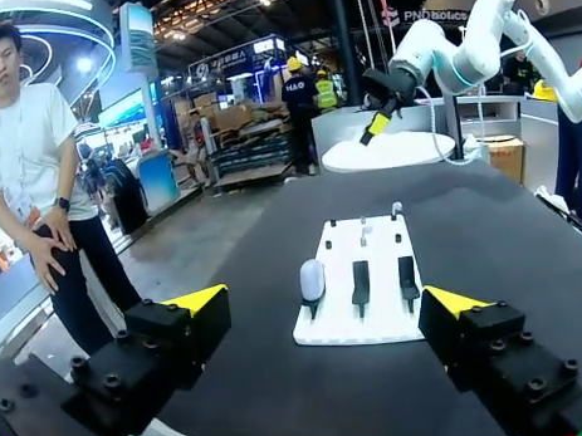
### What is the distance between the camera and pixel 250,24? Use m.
4.818 meters

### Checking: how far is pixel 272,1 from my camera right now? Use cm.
425.6 centimeters

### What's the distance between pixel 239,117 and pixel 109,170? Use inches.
69.4 inches

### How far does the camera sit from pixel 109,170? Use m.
2.437 meters

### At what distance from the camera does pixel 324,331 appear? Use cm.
28.3 centimeters

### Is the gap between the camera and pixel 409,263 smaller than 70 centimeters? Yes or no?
yes

